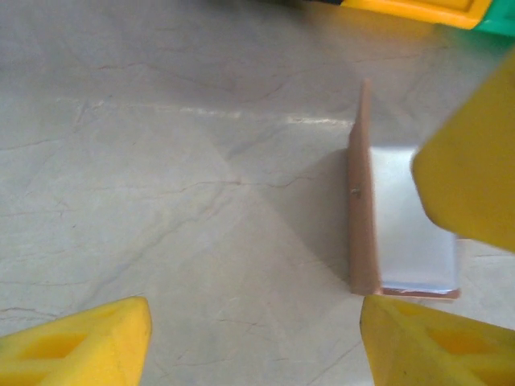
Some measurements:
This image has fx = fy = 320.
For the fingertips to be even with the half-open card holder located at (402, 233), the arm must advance 11 cm.
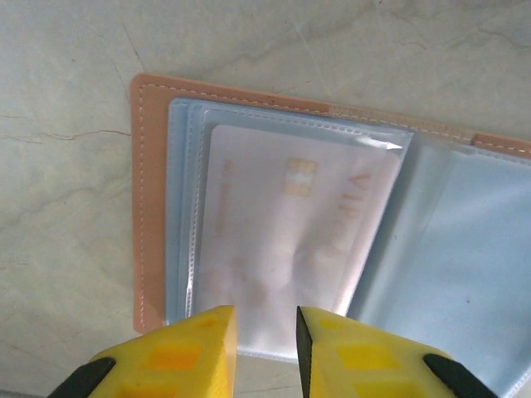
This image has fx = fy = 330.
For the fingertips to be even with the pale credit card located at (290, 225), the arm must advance 3 cm.
